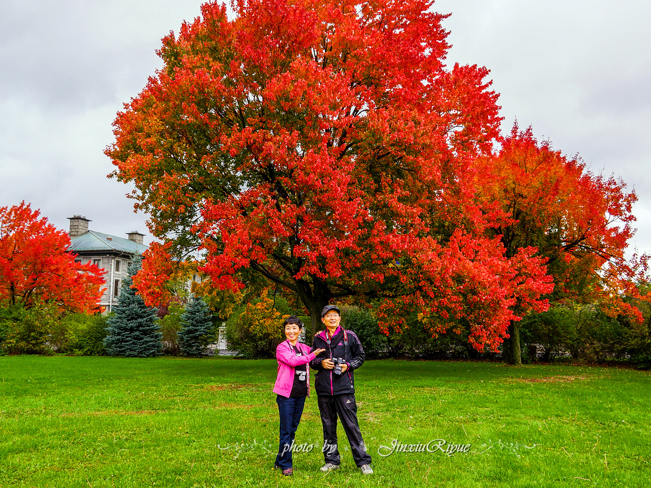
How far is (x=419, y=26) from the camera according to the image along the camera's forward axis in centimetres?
1460

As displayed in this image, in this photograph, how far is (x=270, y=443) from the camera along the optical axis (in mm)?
6107

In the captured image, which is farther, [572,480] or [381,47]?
[381,47]

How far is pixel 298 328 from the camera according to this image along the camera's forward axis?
17.5 ft

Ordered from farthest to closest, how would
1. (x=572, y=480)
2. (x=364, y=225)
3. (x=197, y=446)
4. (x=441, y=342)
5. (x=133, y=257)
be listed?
(x=133, y=257) → (x=441, y=342) → (x=364, y=225) → (x=197, y=446) → (x=572, y=480)

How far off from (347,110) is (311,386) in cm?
751

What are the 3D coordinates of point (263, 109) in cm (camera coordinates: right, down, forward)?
(-164, -356, 1287)

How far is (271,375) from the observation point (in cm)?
1487

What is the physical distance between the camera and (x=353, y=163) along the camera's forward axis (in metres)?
12.6

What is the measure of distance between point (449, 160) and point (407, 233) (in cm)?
249

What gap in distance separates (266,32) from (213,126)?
281 centimetres

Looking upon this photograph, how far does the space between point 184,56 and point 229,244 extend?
5125 millimetres

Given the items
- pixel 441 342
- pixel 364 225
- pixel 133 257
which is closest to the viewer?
pixel 364 225

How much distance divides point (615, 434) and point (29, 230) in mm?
28823

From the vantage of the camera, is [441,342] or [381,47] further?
[441,342]

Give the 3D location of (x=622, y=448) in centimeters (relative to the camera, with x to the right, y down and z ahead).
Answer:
(361, 248, 589)

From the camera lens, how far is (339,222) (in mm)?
11521

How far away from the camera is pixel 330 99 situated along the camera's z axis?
1146 cm

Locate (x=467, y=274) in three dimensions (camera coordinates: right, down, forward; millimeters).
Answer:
(3572, 772, 12196)

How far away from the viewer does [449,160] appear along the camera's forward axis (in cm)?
1366

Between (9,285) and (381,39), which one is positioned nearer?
(381,39)

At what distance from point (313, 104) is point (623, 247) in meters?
12.8

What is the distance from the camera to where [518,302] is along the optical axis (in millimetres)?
16240
